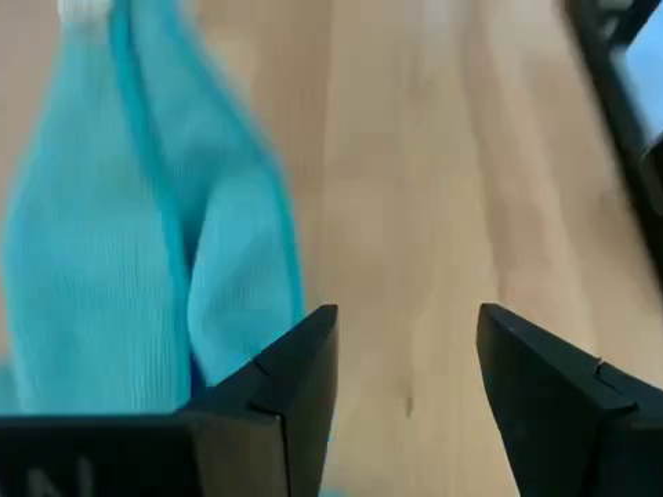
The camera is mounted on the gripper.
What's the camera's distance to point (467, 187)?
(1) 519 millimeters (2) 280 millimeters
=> (2) 280 millimeters
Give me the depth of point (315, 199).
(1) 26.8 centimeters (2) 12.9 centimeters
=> (1) 26.8 centimeters
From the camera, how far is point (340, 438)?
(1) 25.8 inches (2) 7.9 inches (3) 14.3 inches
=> (2) 7.9 inches
